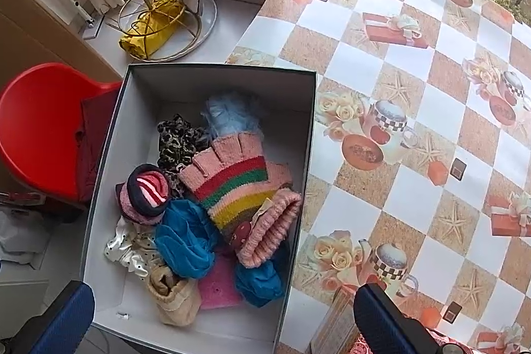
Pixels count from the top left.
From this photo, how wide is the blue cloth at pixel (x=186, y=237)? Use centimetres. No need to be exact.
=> 6 cm
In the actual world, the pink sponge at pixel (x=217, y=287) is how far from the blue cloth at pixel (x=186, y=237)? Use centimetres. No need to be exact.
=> 7 cm
